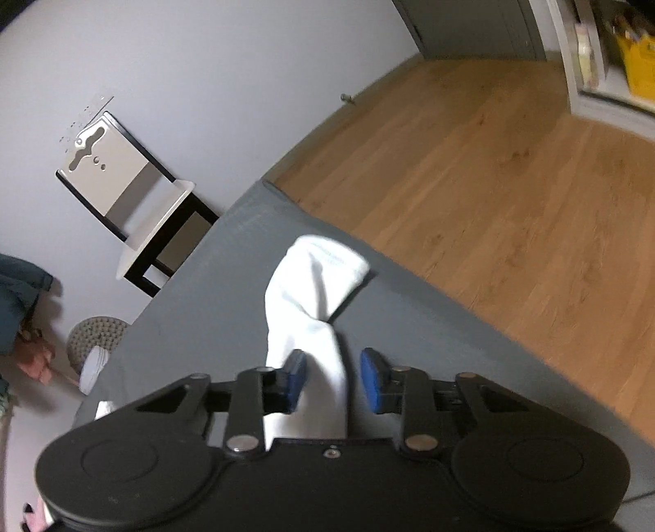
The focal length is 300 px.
Could you estimate how much farther the woven basket at (95, 332) is from the camera than the wooden floor at (491, 184)? No need to be exact.
Answer: 46 centimetres
Give me the range from the camera to the white chair at (135, 196). No need to be exact.
Answer: 116 centimetres
What depth would a depth sensor at the camera report for the surface at (299, 42)? No need to be exact.
Answer: 127 centimetres
the depth at the surface at (127, 167)? No need to be exact.
Answer: 106 centimetres
